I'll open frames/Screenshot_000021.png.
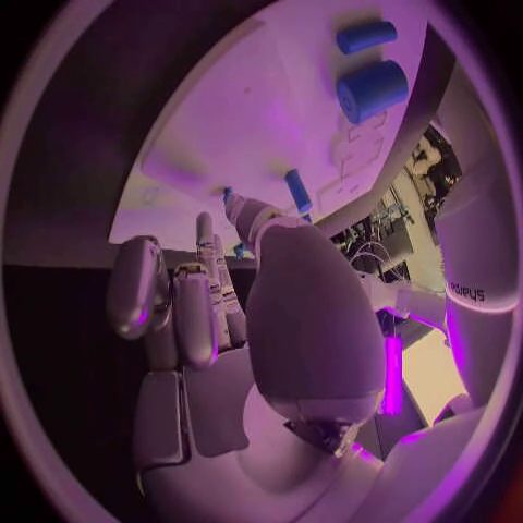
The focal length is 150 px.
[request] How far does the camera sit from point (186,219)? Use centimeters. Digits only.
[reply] 16.7
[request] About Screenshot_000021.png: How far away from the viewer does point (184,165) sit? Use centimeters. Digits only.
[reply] 10.2
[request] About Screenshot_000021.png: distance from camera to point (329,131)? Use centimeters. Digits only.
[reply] 12.0
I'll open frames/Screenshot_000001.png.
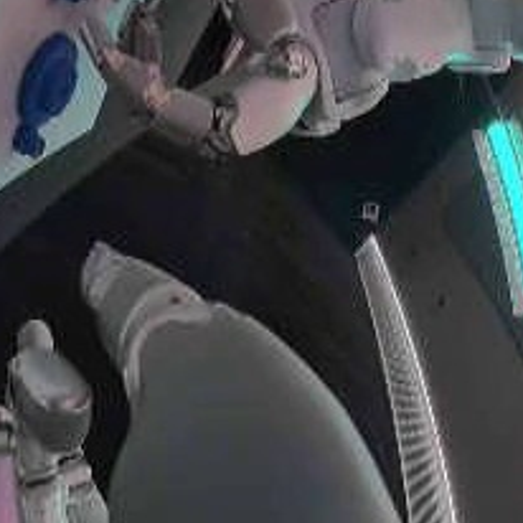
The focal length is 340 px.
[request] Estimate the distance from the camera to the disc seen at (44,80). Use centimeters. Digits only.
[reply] 20.0
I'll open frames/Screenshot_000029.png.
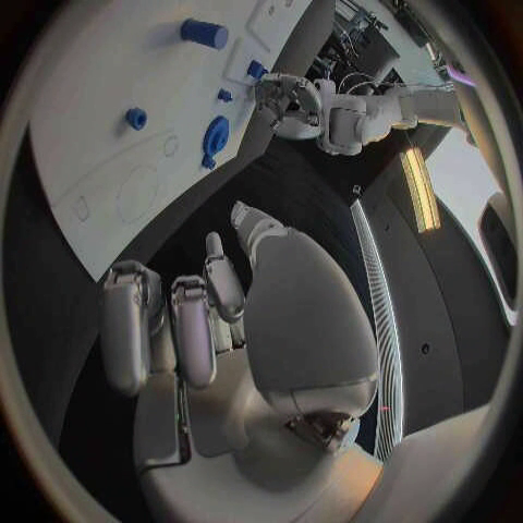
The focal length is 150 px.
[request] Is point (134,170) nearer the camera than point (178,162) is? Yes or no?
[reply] Yes
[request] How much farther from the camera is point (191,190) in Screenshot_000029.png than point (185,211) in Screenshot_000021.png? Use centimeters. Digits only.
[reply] 12.1
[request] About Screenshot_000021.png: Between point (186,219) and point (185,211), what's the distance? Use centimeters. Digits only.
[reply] 1.5
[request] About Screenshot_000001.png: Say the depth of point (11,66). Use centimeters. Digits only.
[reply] 17.0
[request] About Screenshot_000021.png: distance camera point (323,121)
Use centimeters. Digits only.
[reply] 10.8
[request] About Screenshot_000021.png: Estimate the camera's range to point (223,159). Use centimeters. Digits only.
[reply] 11.5
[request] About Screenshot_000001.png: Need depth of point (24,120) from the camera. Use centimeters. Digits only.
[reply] 20.6
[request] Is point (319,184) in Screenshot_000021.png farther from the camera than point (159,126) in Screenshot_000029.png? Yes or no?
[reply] Yes
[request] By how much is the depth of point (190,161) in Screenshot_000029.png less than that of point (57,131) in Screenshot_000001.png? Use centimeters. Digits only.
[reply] 9.6
